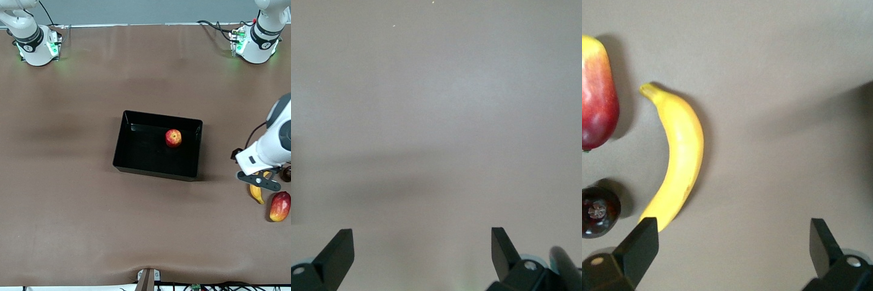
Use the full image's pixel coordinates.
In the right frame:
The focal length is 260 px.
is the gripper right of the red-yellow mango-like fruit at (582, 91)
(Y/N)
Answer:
Y
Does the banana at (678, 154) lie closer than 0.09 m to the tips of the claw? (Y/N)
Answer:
N
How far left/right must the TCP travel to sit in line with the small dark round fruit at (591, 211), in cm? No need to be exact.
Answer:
Left 17 cm
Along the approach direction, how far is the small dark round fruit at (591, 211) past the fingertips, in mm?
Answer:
129 mm
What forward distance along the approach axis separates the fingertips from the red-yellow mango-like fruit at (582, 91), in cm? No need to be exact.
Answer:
10 cm
